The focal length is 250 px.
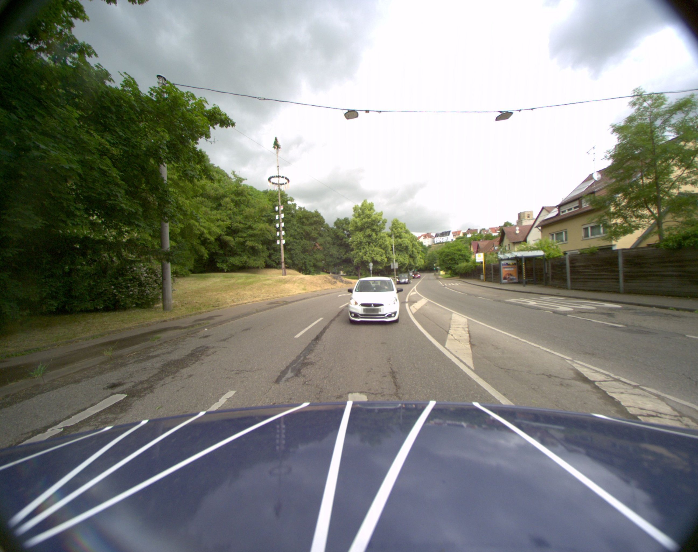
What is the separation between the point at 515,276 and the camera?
73.1 ft

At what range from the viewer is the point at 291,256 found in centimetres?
4752

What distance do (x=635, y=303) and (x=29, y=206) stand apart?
18.0 meters

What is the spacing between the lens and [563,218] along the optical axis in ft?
87.7

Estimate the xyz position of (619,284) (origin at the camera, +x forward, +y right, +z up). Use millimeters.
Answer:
(11431, 12550, -264)

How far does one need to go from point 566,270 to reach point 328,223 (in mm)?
54373

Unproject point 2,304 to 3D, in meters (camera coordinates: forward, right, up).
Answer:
(5.65, -8.02, -0.60)

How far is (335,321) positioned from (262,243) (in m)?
41.6

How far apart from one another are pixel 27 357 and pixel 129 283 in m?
5.94

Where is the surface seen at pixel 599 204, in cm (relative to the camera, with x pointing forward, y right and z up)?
(1163, 1184, 349)

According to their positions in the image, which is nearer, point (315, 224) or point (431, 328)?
point (431, 328)

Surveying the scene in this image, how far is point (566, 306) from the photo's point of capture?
10.3 meters

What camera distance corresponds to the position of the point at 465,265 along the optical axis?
4058cm

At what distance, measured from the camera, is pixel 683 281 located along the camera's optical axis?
9098 millimetres

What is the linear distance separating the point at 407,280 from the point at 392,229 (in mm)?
29692

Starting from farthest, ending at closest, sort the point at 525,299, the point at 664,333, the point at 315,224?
the point at 315,224 > the point at 525,299 > the point at 664,333

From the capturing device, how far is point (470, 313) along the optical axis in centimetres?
996

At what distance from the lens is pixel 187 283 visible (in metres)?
20.2

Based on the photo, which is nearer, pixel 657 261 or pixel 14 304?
pixel 14 304

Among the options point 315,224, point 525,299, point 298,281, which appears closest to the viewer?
point 525,299

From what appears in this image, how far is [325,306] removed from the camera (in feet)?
44.0

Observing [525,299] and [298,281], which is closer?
[525,299]

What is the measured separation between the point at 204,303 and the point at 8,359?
758 centimetres
